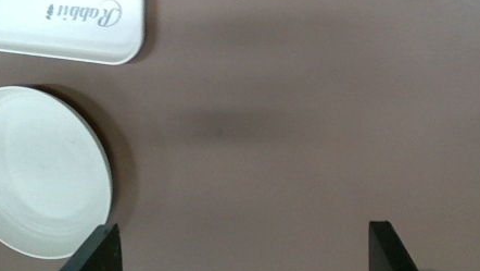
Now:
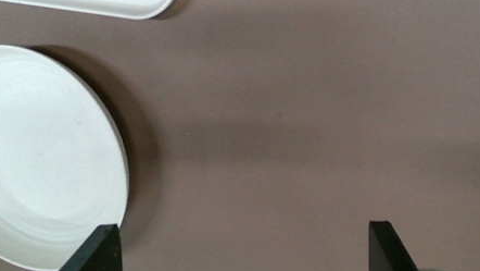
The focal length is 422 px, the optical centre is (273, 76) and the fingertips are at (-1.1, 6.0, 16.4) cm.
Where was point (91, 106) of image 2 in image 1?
[81, 129]
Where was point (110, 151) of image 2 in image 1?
[97, 163]
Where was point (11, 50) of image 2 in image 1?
[19, 89]
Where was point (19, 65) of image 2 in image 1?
[25, 100]
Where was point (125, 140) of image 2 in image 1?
[108, 155]
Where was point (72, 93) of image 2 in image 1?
[66, 120]
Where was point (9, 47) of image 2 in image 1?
[17, 87]
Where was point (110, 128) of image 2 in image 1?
[96, 146]
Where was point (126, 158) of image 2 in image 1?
[109, 168]
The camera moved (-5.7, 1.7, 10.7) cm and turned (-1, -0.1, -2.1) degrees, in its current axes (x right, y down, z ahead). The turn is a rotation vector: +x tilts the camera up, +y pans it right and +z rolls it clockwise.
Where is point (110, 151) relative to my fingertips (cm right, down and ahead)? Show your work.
In image 1: (97, 163)
Lens distortion: small, but there's too little parallax to triangulate reliably
Depth ~ 33.8 cm
Right of the camera = (x - centre x) * depth / focal length = (110 - 273) * 33.8 / 422 = -13.1 cm
Down from the camera = (y - centre y) * depth / focal length = (151 - 76) * 33.8 / 422 = 6.0 cm
From the fingertips = (right, down, depth) - fingertips = (-13.1, 6.0, 33.8) - (-1.1, 6.0, 16.4) = (-12.0, 0.0, 17.4) cm
Between the fingers? no
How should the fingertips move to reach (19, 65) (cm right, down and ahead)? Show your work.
In image 1: (25, 100)
Lens distortion: small
Corrected for the turn = (25, 100) rotated by (1, 0.1, 2.1) degrees = (26, 84)
Shift in y = 84 - 65 = 19 px
Pixels from centre = 84 - 76 = 8 px
Depth = (focal length * move down - pixels from centre * move ahead) / shift = (422 * 1.7 - 8 * 10.7) / 19 = (717.4 - 85.6) / 19 = 631.8 / 19 = 33.3 cm
Right of the camera ~ -20.3 cm
Down from the camera ~ -0.9 cm
From the fingertips = (right, down, depth) - fingertips = (-20.3, -0.9, 33.3) - (-1.1, 6.0, 16.4) = (-19.2, -6.9, 16.9) cm
Between the fingers? no
